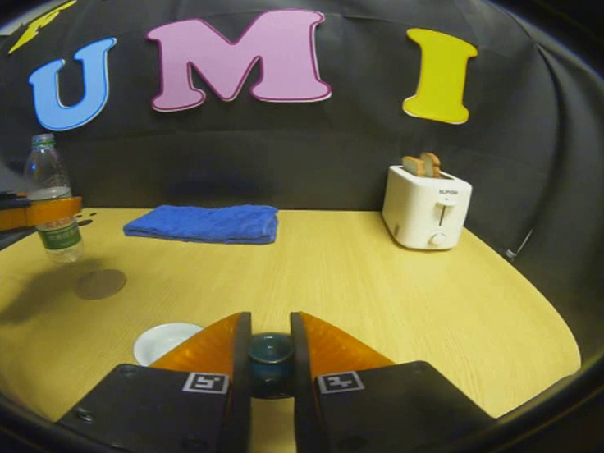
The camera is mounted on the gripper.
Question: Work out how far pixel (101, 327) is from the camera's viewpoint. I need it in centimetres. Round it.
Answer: It's 25 centimetres away.

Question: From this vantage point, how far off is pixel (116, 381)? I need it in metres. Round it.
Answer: Somewhere near 0.05 metres.

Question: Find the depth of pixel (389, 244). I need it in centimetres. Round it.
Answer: Roughly 54 centimetres.

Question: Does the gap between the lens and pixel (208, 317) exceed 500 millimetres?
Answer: no

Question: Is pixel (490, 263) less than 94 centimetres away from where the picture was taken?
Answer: yes

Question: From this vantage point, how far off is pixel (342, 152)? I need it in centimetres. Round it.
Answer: Estimated at 59 centimetres.

